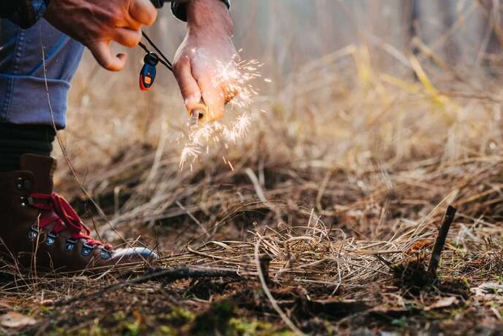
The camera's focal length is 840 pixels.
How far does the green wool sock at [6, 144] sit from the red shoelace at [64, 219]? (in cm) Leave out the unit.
14.3
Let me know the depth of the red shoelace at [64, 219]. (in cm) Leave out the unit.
124.0
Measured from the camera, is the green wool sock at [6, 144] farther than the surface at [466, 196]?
no
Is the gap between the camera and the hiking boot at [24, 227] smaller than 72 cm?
no
